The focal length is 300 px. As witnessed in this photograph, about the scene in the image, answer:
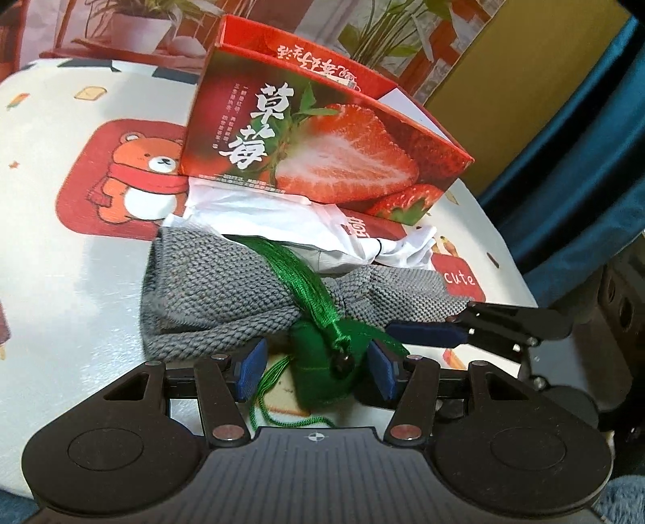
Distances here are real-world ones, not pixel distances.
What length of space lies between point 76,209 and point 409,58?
2.415 feet

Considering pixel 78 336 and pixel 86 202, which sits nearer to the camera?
pixel 78 336

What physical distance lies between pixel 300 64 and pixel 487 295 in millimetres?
440

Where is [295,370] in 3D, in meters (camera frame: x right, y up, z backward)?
(-0.015, -0.066, -0.196)

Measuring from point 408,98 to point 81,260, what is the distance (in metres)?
0.48

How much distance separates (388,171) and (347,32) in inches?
18.41

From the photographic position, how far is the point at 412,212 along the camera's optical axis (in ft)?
1.21

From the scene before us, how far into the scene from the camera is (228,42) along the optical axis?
0.32 metres

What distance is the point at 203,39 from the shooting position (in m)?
0.46

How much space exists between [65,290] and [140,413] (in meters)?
0.15

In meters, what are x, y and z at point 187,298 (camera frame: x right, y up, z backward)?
(-0.065, -0.013, -0.142)

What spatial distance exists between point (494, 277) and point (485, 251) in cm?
6.4

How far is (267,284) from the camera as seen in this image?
172mm

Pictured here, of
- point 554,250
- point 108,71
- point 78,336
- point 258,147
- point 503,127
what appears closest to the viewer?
point 78,336

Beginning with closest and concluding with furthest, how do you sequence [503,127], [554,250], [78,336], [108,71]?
[78,336] < [108,71] < [554,250] < [503,127]

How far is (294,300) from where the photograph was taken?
0.18m

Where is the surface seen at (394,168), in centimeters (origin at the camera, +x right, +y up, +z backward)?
(8.3, 11.0, -30.2)

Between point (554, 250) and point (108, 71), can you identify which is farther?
point (554, 250)

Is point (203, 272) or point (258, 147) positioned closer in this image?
point (203, 272)

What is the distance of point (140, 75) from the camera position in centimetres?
33.2

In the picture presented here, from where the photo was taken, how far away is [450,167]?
1.022 feet

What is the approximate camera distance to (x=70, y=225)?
168 millimetres

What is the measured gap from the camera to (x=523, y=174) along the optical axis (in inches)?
25.36
